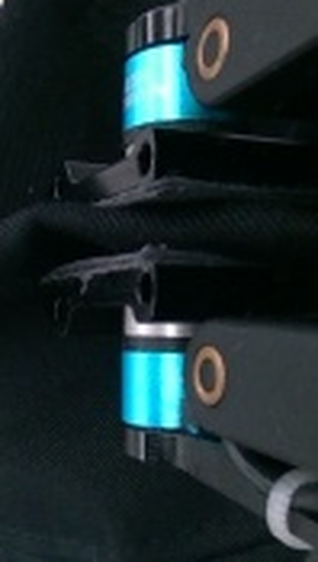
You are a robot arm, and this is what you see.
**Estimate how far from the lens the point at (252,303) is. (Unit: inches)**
Depth: 3.3 inches.

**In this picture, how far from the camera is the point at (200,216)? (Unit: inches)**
Roughly 3.4 inches.

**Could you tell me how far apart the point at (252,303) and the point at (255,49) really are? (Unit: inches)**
~1.2 inches

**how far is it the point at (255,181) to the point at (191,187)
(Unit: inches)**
Around 0.3 inches.

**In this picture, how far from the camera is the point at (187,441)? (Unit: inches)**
3.3 inches from the camera.

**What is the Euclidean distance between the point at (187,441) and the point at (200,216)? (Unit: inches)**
Around 1.1 inches.

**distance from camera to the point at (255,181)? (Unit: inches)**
Roughly 3.3 inches from the viewpoint.

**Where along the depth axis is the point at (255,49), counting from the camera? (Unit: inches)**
It's about 2.6 inches away.

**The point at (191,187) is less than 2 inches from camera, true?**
no

